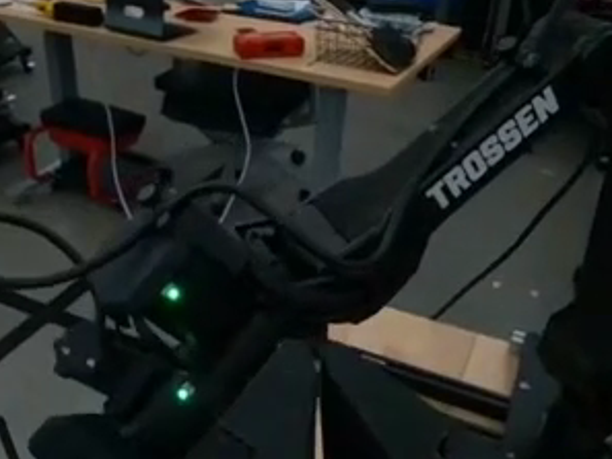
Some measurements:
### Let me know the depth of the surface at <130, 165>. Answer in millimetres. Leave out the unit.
2971

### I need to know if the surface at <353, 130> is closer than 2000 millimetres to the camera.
no

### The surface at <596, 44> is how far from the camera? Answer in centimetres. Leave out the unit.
39.4

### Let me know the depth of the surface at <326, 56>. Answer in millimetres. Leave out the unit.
2103

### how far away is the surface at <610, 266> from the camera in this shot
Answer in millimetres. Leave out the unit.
524

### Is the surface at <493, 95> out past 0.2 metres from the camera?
yes

